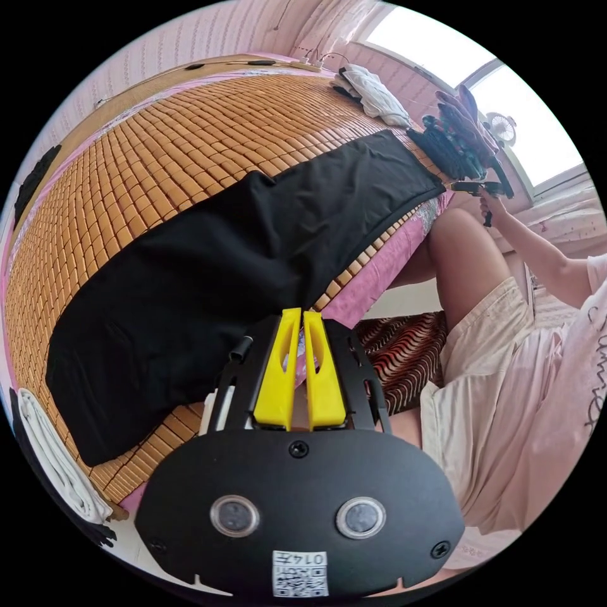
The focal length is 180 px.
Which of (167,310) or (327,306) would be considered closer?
(167,310)

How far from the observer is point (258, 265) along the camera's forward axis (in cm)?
19.9

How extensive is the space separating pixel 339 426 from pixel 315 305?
0.171 m

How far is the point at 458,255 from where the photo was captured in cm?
31.0

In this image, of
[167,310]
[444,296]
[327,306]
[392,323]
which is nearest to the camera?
[167,310]

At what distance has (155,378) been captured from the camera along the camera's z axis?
0.491ft

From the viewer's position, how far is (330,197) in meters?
0.252

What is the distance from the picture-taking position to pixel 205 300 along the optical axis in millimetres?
184

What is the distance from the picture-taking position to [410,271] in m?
0.508

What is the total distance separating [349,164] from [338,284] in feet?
0.888

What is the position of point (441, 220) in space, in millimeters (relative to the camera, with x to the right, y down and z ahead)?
(369, -241, 363)

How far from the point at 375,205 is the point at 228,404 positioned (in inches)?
13.94

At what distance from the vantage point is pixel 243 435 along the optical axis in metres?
0.048

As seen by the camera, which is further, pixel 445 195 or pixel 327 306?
pixel 445 195

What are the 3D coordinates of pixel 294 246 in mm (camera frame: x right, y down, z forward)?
(-15, -82, 223)

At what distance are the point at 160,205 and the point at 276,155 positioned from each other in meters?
0.213

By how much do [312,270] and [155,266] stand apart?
19.8 centimetres

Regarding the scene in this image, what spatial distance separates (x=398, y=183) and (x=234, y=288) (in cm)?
42.3

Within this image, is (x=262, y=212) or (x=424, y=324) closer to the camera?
(x=262, y=212)

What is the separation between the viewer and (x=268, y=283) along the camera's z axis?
0.656 feet

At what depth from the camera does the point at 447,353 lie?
279 millimetres

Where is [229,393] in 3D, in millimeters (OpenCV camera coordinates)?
(-33, 36, 67)

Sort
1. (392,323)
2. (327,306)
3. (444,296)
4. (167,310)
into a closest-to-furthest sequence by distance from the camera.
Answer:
(167,310) → (327,306) → (444,296) → (392,323)
